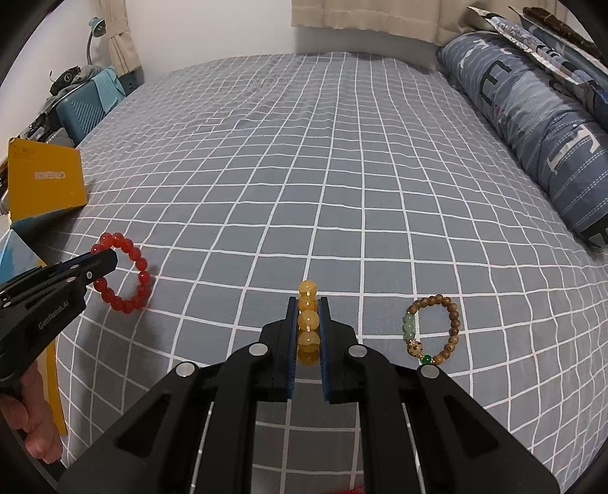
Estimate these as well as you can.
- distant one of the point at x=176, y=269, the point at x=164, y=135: point at x=164, y=135
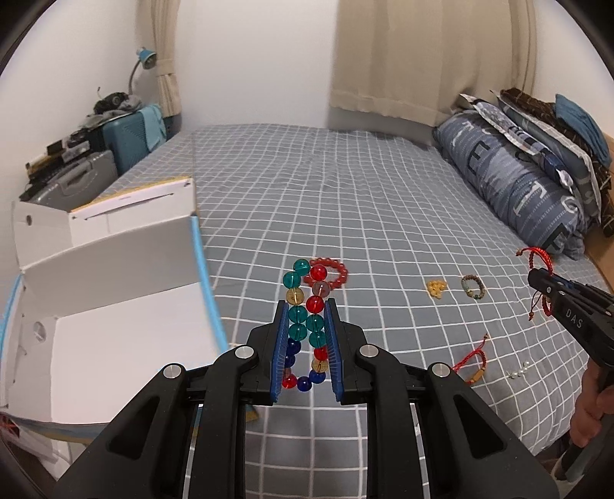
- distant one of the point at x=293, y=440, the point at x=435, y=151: point at x=435, y=151
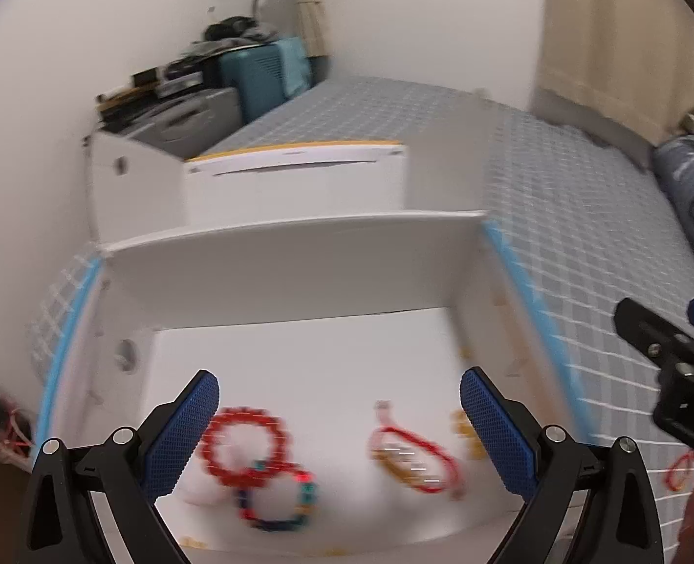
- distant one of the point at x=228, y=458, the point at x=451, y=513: point at x=228, y=458
